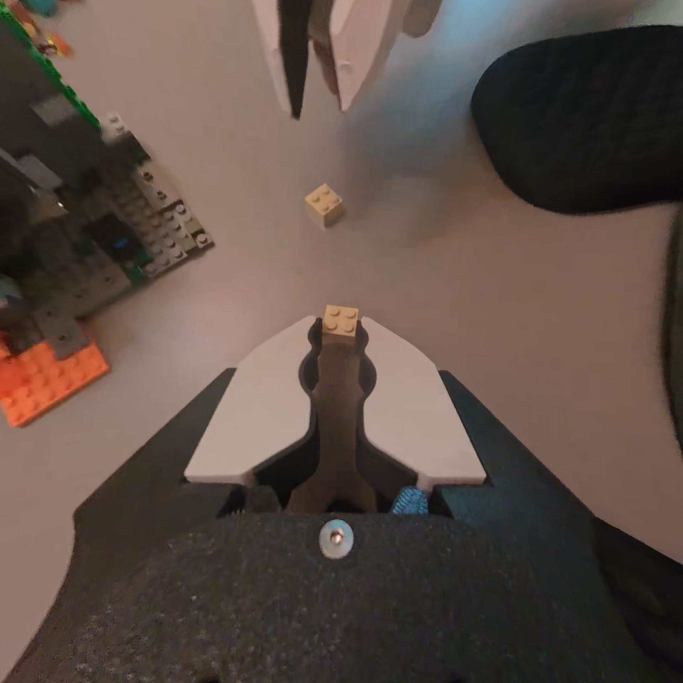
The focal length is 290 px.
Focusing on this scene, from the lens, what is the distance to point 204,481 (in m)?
0.062

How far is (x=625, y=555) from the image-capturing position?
11.7 centimetres

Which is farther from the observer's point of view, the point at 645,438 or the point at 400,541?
the point at 645,438

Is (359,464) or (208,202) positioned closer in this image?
(359,464)

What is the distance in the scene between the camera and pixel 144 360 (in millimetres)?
151

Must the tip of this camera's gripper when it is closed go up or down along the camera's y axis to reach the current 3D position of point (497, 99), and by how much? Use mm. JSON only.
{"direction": "up", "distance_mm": 146}

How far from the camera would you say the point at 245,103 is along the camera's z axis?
0.197 meters

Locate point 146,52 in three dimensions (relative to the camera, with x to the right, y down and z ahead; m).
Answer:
(-0.140, -0.206, 0.205)

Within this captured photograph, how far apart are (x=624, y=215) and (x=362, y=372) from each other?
8.28 inches

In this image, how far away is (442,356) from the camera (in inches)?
6.15

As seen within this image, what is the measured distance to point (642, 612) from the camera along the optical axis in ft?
0.365

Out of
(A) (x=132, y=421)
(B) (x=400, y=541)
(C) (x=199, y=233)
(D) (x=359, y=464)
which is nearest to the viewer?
(B) (x=400, y=541)

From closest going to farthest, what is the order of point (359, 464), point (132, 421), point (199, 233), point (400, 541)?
1. point (400, 541)
2. point (359, 464)
3. point (132, 421)
4. point (199, 233)

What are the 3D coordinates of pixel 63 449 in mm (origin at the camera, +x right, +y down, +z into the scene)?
(-135, 52, 139)

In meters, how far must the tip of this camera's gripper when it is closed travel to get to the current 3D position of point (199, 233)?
0.100

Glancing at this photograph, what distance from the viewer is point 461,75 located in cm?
20.8

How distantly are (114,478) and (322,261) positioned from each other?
5.37 inches

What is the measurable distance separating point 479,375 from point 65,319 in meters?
0.219

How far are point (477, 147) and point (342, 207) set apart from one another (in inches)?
4.13

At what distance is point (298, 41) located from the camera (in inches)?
4.42

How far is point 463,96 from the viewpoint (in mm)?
204

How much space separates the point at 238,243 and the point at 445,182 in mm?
136

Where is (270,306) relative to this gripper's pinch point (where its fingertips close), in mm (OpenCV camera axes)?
(-38, -10, 17)

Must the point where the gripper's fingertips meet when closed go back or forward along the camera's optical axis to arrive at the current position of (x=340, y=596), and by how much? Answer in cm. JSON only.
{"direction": "back", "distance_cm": 10.1}

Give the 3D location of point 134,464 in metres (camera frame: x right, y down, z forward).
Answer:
(-0.046, 0.027, 0.064)

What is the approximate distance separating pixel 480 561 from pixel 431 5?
0.593 feet

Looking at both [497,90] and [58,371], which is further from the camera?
[497,90]
